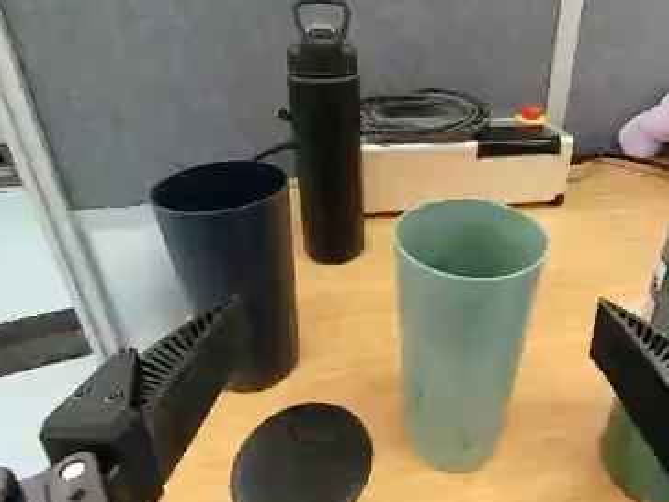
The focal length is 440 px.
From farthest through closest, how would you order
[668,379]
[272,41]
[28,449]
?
[28,449] → [272,41] → [668,379]

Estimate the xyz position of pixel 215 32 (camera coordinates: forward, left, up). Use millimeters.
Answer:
(660, 171, 323)

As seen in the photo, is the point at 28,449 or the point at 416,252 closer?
the point at 416,252

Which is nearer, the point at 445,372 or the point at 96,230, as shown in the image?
the point at 445,372

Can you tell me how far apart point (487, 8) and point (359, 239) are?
17.77 inches

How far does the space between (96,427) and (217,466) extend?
0.755ft

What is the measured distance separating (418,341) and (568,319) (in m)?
0.24

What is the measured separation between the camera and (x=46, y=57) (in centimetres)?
67.1

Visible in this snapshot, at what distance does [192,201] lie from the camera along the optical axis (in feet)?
1.14

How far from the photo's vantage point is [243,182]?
0.36m

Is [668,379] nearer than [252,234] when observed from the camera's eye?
Yes

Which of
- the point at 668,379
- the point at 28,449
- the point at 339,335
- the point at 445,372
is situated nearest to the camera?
the point at 668,379

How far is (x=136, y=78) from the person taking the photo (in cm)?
69.0

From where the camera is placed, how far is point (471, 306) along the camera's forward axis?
0.697 feet

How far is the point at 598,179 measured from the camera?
0.66 metres

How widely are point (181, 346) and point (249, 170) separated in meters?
0.21

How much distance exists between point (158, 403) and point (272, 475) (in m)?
0.21

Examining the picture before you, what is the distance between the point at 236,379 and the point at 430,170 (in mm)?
350

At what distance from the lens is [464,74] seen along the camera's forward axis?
2.299 feet

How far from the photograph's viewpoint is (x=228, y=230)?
0.951ft

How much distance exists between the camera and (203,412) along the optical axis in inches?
6.37

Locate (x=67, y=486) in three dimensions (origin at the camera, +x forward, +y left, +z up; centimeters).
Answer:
(11.8, 6.0, -5.3)

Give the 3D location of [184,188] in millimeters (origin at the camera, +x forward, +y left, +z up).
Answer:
(340, 105, 47)
